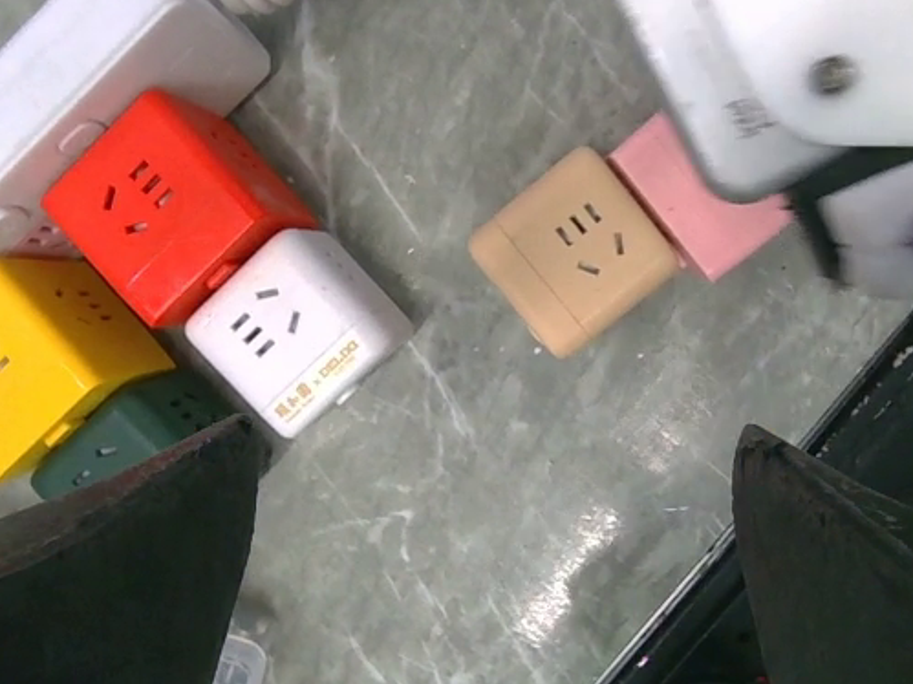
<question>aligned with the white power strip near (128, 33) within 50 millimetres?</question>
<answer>no</answer>
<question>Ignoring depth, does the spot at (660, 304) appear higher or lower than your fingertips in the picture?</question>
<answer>higher</answer>
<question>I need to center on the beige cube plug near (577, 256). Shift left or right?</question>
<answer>right</answer>
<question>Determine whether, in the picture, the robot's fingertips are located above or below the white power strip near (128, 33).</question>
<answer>below</answer>
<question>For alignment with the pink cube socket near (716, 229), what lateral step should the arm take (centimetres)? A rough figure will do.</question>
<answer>7 right</answer>
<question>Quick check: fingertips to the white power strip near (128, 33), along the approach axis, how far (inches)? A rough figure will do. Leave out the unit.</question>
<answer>6</answer>
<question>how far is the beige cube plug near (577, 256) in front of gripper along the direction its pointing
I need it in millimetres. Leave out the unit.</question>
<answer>119</answer>
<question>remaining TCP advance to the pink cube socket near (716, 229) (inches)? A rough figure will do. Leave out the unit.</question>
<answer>5</answer>
